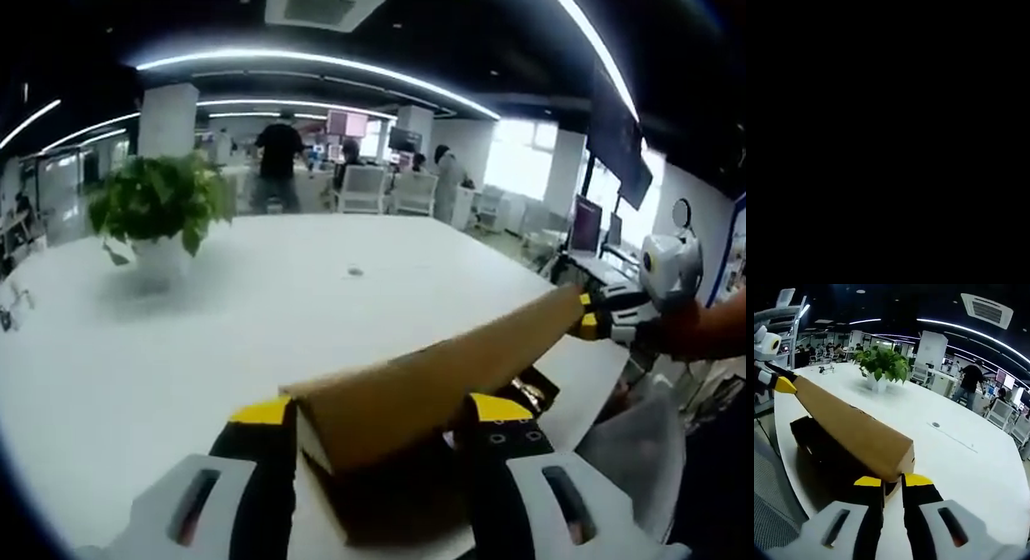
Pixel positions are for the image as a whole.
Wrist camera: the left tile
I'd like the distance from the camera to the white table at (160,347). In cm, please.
I'd estimate 32.7 centimetres.
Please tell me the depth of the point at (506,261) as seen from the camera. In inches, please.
Roughly 37.7 inches from the viewpoint.
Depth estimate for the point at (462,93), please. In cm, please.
I'd estimate 404.5 centimetres.
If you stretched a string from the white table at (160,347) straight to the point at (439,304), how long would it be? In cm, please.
Looks like 57.8 centimetres.
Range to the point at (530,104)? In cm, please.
345.0 centimetres.
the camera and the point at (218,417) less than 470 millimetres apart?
Yes.
